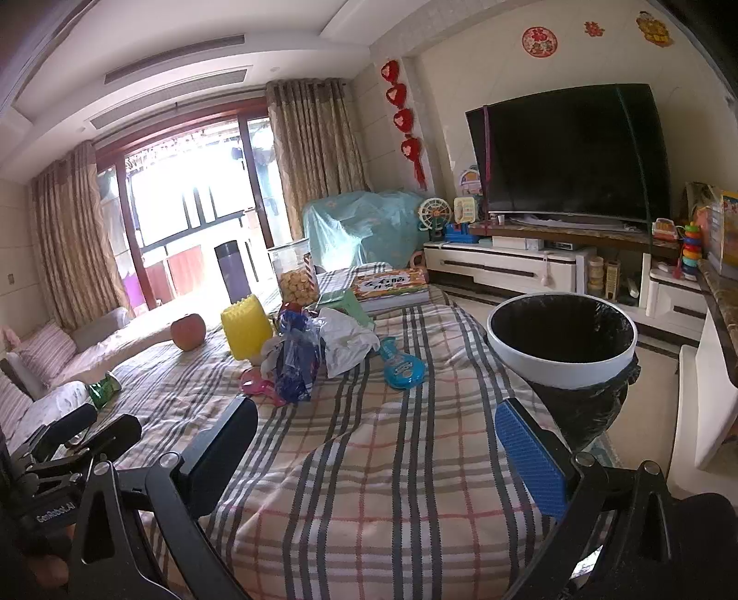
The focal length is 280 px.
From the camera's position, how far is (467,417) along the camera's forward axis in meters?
0.237

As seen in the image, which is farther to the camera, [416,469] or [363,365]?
[363,365]

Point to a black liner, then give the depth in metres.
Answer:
(563, 342), 0.366 metres

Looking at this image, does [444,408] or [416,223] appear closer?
[444,408]

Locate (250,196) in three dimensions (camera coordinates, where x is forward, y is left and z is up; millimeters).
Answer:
(2465, 1252, 1207)

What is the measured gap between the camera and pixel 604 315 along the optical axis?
0.307 meters

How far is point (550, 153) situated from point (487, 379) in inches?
60.00

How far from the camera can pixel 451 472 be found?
0.625ft

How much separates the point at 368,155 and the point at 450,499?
3.234m

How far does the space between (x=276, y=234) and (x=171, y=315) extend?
142.5 cm

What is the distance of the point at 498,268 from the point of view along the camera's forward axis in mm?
1568

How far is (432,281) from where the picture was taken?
215.1cm

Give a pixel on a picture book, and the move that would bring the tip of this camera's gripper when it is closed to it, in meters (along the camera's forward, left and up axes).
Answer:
[390, 284], offset (0.448, -0.030, 0.103)

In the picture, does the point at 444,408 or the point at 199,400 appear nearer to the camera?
the point at 444,408

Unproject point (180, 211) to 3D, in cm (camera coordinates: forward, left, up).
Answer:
(306.2, 270.3, 146.9)

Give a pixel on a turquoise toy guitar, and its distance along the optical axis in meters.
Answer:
(402, 369), 0.315 meters

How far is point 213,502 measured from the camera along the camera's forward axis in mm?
62

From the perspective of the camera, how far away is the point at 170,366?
46.6 centimetres

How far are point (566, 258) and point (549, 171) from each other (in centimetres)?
50.5

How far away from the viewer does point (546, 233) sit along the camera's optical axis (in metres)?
1.241
